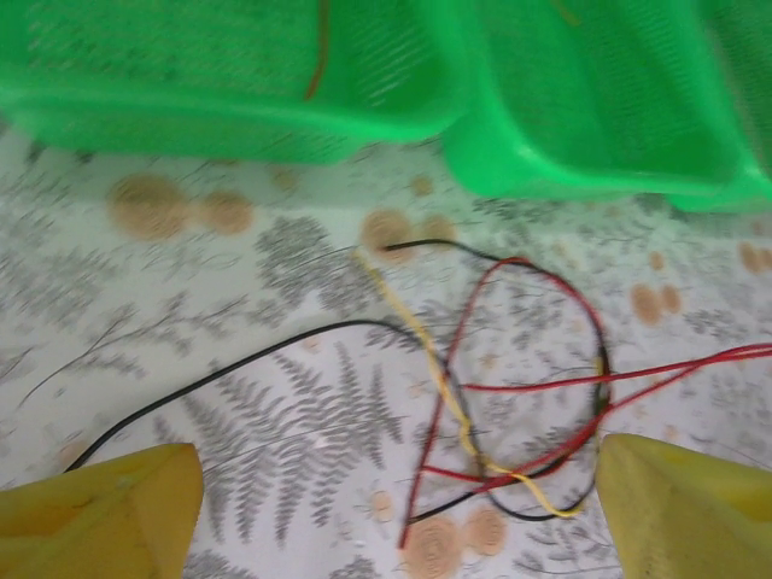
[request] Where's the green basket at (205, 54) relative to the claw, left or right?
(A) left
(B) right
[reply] A
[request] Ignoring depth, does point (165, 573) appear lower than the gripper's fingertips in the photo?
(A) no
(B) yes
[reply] B
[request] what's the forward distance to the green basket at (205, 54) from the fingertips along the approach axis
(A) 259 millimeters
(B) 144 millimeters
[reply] A
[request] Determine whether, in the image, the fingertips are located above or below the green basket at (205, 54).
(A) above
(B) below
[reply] B
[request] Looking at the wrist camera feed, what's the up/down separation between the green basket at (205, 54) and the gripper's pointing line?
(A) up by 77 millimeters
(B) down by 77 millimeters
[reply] A
